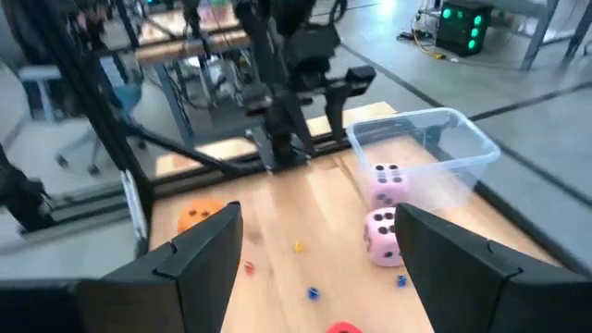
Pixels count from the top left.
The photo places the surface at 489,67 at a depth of 119 inches.
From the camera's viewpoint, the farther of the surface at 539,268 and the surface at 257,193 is the surface at 257,193.
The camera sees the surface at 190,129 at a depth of 80 inches.
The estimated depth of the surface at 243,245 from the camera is 24 inches.
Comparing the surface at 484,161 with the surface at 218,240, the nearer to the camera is the surface at 218,240.
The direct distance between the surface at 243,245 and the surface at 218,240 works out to 22 inches.
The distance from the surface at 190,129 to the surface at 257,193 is 58 inches.
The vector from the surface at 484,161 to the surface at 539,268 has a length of 22 inches.
